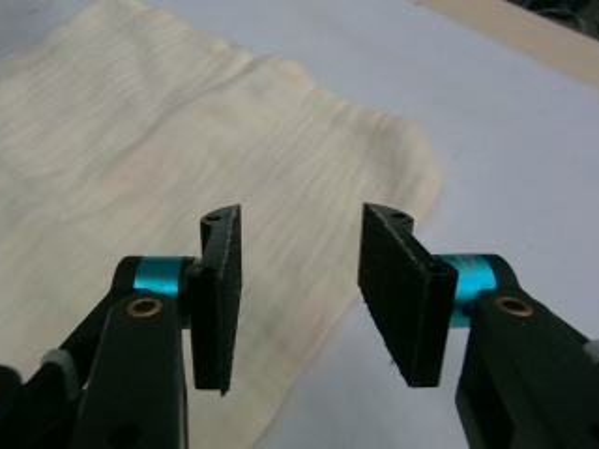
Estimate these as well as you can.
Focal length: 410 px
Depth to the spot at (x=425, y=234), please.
About 19.9 cm
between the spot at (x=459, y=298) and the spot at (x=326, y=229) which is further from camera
The spot at (x=326, y=229)
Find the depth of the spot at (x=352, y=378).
About 16.2 cm
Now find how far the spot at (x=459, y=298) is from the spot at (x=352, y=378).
About 9.6 cm
